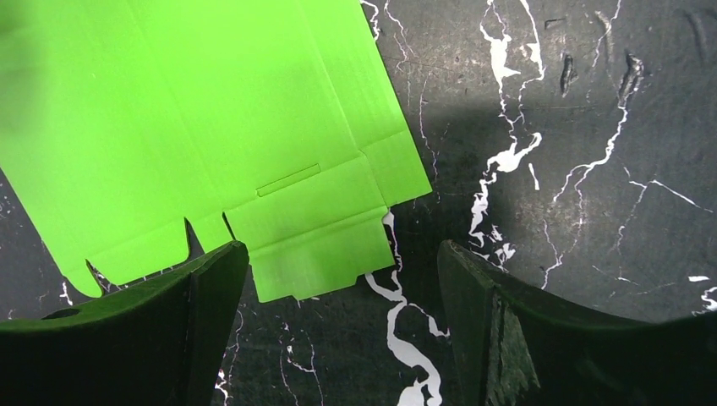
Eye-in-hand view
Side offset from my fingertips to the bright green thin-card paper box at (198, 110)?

left 2.7 in

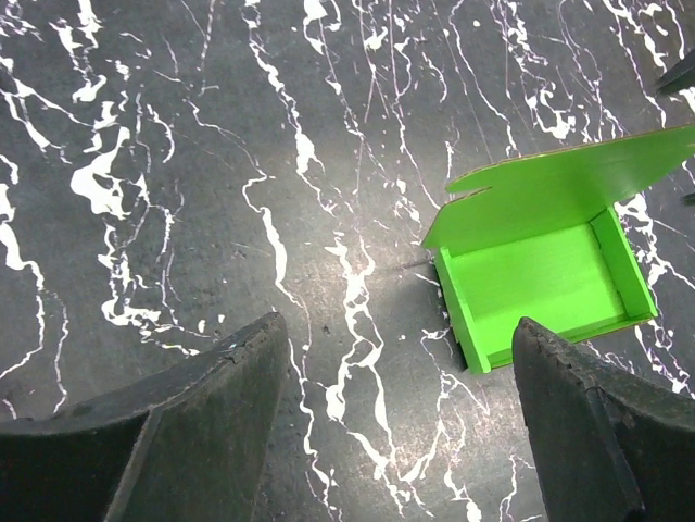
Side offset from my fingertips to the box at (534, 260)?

right 3.6 in

